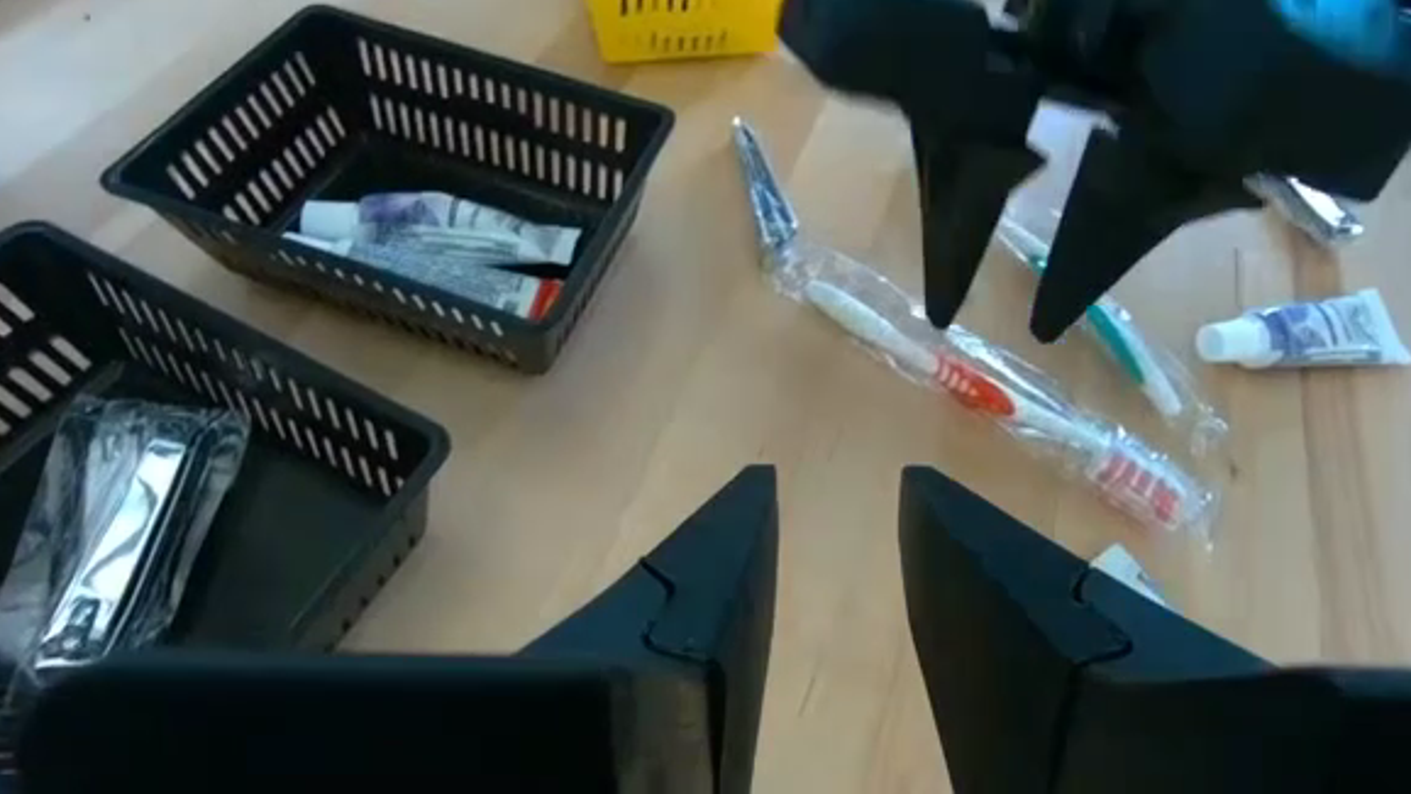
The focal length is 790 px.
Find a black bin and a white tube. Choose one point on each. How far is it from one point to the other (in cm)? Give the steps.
Black bin: pixel (360, 108), depth ~ 33.1 cm
White tube: pixel (1336, 331), depth ~ 32.8 cm
Gap in the image plane ~ 42.1 cm
Depth gap = 33.1 - 32.8 = 0.3 cm
Straight-line distance = sqrt(gap in the image plane**2 + depth gap**2) = sqrt(42.1**2 + 0.3**2) = 42.1 cm
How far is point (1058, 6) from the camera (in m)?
0.21
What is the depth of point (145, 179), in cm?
25.7
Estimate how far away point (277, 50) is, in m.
0.29
